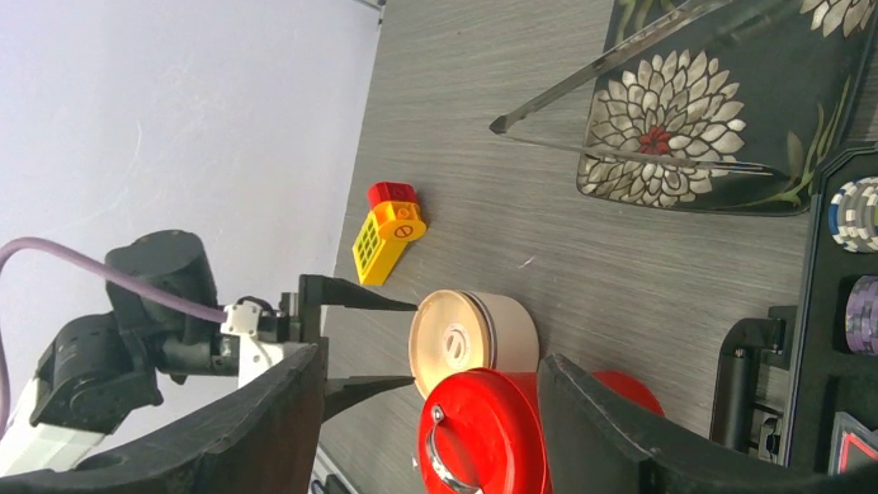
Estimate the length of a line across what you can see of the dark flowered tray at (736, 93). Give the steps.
Actual size ≈ 19.2 cm
Opposite edges: (596, 82), (853, 103)
Apparent size = √((853 − 596)² + (103 − 82)²) = 258 px
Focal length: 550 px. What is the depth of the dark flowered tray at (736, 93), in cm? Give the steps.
Depth = focal length × actual size / apparent size = 550 × 19.2 / 258 = 40.9 cm
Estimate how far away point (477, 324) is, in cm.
48.8
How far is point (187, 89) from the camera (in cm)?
78.6
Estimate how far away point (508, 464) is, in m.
0.32
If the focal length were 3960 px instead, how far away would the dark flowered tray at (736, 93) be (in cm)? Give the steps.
Depth = focal length × actual size / apparent size = 3960 × 19.2 / 258 = 294.7 cm
